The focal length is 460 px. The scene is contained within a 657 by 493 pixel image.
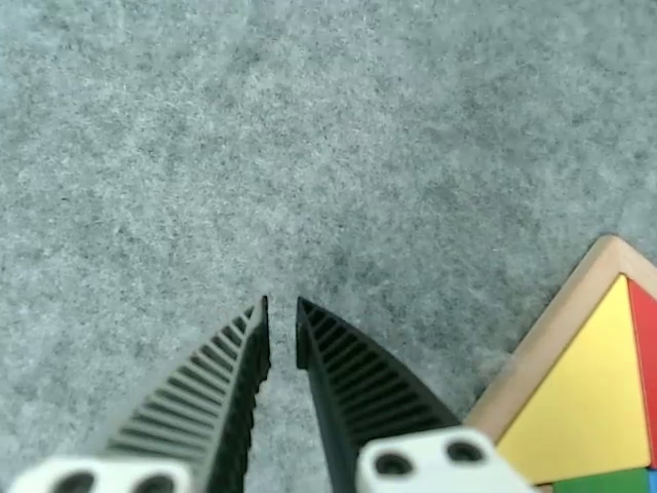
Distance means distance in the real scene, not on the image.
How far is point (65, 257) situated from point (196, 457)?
0.374 feet

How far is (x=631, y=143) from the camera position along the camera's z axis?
6.51 inches

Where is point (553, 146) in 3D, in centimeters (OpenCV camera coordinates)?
(8.1, -3.7, 16.6)

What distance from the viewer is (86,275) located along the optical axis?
0.162 meters

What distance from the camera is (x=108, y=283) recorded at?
6.38 inches

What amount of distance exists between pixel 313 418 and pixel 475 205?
0.094 meters

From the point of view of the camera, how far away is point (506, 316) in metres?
0.164

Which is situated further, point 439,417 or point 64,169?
point 64,169

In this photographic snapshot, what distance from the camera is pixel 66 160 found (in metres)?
0.164

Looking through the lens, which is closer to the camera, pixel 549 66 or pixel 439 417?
pixel 439 417

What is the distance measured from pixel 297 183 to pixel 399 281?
51 mm

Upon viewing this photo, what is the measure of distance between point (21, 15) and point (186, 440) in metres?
0.169

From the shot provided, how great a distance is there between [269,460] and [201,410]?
8.6 cm

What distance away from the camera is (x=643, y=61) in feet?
0.545

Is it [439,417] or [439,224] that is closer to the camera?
[439,417]

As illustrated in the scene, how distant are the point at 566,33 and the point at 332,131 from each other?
3.61 inches

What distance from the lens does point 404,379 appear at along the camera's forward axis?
9.5cm

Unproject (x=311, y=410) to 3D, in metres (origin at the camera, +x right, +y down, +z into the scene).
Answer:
(-0.006, 0.056, 0.162)

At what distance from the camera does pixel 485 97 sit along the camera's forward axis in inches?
6.55

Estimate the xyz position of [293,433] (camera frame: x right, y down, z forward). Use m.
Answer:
(-0.012, 0.064, 0.162)

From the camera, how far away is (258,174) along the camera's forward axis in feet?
0.539
